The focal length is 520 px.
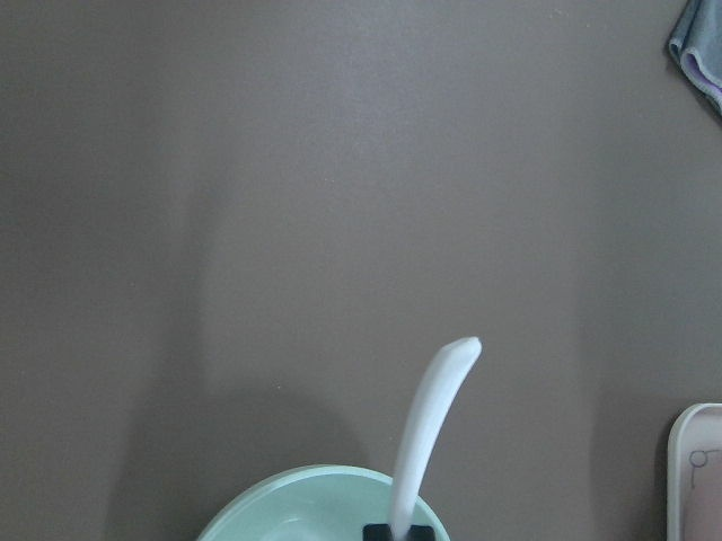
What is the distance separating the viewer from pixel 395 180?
31.3 cm

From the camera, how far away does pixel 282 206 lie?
287mm

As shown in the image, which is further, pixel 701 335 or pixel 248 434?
pixel 701 335

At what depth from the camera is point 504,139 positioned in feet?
1.133

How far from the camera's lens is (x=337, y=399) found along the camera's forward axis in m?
0.289

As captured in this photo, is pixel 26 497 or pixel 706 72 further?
pixel 706 72

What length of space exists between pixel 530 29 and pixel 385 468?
0.996ft

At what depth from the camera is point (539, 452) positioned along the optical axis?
33.6 cm

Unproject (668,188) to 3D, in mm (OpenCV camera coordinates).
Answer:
(234, -65, 399)

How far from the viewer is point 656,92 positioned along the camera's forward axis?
0.402 meters

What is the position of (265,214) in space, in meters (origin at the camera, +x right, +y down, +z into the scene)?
(-0.052, -0.032, 0.283)

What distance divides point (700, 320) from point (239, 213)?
353 mm

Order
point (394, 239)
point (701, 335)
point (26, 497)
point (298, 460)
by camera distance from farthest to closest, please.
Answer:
point (701, 335), point (394, 239), point (298, 460), point (26, 497)

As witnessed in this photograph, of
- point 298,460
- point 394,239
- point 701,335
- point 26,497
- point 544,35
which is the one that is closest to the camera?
point 26,497

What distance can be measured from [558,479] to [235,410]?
215mm

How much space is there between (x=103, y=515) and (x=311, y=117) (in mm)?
227

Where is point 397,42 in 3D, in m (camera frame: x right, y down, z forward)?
(0.022, -0.142, 0.321)

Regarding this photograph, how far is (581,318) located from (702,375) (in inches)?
4.90

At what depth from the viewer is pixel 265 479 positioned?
0.255 meters

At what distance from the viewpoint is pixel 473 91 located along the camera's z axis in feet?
1.113

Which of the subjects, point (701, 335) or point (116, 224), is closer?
point (116, 224)

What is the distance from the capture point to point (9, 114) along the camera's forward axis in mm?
242

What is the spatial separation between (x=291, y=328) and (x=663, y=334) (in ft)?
0.917
